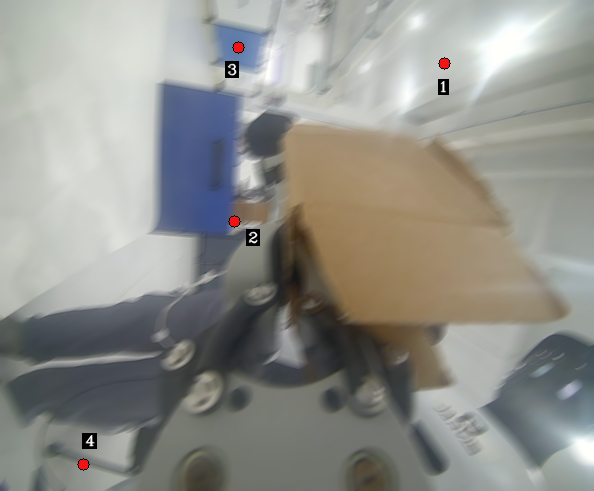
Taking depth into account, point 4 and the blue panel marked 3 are 5.7 meters apart.
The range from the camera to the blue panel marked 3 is 4.0 meters.
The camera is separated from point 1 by 3.9 meters.
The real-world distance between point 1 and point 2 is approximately 5.6 meters.
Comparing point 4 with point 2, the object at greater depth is point 4.
